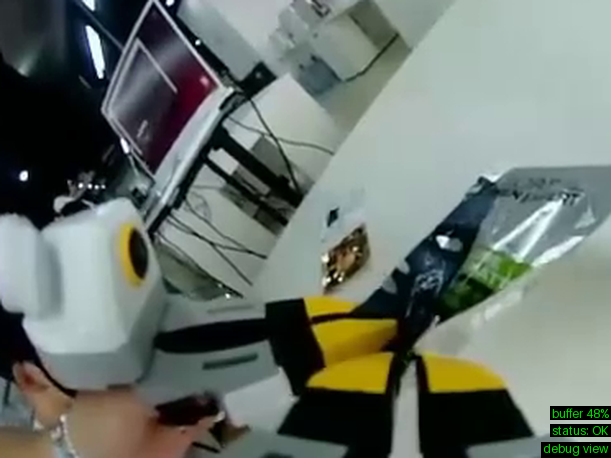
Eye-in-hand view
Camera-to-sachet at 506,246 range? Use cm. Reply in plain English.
The distance from the camera to the sachet at 506,246 is 14.3 centimeters.
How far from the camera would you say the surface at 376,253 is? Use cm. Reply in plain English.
From the lens, the surface at 376,253 is about 31.7 centimeters away.
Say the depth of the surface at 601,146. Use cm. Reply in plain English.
The camera sees the surface at 601,146 at a depth of 17.4 centimeters.
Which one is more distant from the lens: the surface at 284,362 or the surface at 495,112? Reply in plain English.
As for the surface at 284,362 and the surface at 495,112, the farther away is the surface at 495,112.
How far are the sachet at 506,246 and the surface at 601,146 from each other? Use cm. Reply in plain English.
The distance separating the sachet at 506,246 and the surface at 601,146 is roughly 13.8 centimeters.
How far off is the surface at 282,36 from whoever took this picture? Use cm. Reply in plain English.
Looking through the camera, the surface at 282,36 is about 400.9 centimeters away.
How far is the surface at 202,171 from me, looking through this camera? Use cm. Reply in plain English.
The estimated depth of the surface at 202,171 from the camera is 178.9 centimeters.
